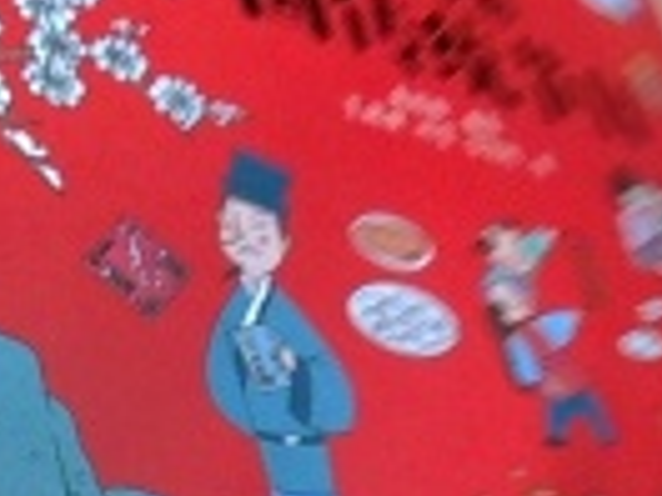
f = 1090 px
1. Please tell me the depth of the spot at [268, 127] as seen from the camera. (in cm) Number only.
14.6
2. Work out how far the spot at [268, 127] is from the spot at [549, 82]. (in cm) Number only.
7.2
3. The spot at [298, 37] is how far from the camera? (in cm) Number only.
16.5
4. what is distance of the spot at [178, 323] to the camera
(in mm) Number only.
111
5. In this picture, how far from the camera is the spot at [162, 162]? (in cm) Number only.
12.6
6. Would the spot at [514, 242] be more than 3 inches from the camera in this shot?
Yep
